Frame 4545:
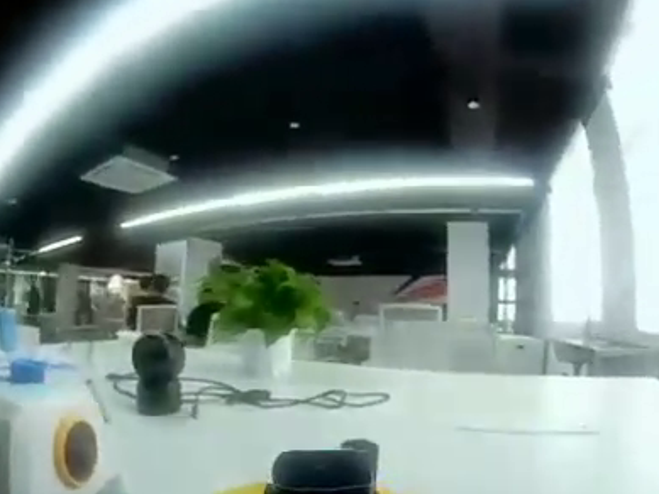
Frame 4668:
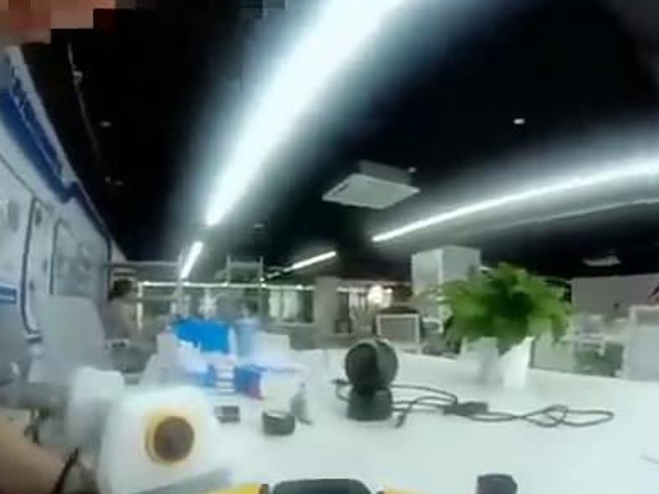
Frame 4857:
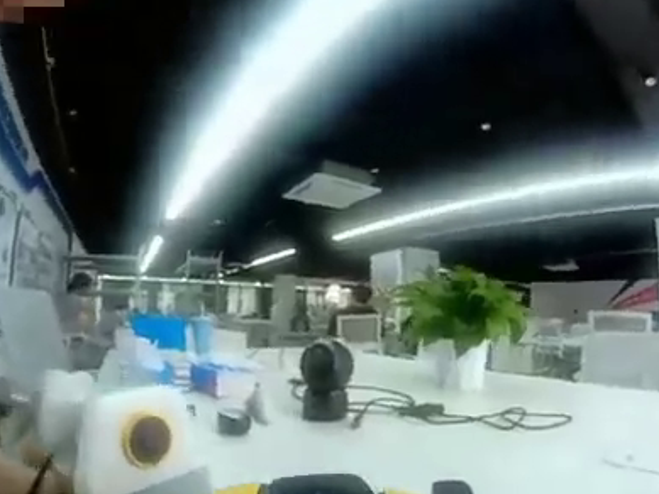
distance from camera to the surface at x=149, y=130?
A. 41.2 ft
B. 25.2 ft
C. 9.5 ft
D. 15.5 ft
C. 9.5 ft
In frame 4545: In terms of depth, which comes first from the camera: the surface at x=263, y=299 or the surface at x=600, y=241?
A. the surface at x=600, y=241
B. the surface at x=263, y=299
B. the surface at x=263, y=299
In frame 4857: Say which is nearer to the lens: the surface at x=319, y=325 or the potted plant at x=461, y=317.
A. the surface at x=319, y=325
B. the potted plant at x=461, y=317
B. the potted plant at x=461, y=317
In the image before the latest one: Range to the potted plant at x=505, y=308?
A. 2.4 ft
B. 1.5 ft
A. 2.4 ft
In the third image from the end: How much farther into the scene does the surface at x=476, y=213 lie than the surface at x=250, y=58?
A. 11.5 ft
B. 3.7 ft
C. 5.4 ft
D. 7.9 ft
D. 7.9 ft
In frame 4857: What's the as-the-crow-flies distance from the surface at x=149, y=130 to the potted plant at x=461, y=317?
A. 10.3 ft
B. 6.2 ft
A. 10.3 ft
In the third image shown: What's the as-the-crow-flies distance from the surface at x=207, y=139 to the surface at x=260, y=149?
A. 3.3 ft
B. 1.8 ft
B. 1.8 ft
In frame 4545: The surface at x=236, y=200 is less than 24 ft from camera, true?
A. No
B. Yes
B. Yes
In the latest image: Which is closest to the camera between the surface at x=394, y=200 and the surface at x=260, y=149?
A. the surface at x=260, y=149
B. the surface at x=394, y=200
A. the surface at x=260, y=149
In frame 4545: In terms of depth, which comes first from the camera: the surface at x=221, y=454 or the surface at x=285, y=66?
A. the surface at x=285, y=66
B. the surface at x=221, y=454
B. the surface at x=221, y=454
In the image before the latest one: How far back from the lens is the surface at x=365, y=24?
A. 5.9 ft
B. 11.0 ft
A. 5.9 ft
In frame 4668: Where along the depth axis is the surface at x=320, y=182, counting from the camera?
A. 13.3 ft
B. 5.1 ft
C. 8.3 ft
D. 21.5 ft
A. 13.3 ft
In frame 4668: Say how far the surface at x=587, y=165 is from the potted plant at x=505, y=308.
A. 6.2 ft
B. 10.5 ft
B. 10.5 ft
